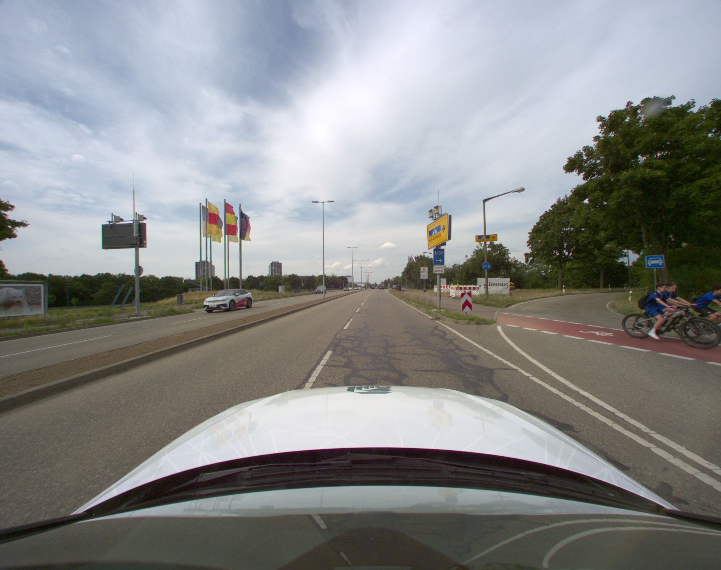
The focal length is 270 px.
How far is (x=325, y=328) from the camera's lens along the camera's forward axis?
9.56 metres

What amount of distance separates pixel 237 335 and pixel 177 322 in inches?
281

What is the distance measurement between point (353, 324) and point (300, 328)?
206 cm

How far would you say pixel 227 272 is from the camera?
62016mm

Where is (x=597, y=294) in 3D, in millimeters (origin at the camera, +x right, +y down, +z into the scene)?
(28369, 1372, 32989)

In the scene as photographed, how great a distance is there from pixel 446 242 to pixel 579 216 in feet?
42.7

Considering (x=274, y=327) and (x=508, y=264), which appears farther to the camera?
(x=508, y=264)

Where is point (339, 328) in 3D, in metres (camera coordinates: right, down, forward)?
(-0.91, 1.56, 9.46)

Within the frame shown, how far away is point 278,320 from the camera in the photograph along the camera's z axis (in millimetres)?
11956

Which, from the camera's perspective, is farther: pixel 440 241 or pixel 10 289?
pixel 10 289

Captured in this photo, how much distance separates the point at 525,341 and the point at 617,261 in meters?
70.1

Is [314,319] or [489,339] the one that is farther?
[314,319]

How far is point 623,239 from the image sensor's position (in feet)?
65.4

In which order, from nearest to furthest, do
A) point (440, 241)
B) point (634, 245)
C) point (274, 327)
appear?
point (274, 327) < point (440, 241) < point (634, 245)

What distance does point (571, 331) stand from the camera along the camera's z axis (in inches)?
351

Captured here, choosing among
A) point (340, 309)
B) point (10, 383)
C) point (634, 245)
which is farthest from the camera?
point (634, 245)

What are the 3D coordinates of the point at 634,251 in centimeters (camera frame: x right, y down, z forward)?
(1884, -221, 1891)

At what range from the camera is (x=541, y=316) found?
12.7 meters

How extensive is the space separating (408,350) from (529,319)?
8136 mm

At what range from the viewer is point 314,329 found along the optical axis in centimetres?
921

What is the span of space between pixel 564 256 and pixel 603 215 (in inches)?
977

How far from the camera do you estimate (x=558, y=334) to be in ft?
26.9

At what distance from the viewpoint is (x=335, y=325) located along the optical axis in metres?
10.1
